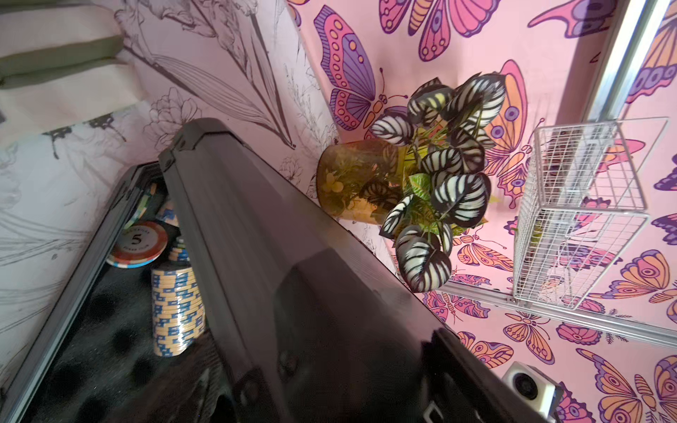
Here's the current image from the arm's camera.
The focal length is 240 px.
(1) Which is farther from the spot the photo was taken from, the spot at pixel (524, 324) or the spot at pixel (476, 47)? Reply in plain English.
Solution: The spot at pixel (524, 324), it's more distant.
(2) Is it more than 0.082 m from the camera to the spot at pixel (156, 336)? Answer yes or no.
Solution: Yes
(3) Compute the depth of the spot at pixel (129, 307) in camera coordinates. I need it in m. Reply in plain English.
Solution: I'd say 0.191 m.
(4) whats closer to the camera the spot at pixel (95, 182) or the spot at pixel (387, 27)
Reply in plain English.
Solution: Pretty sure it's the spot at pixel (95, 182).
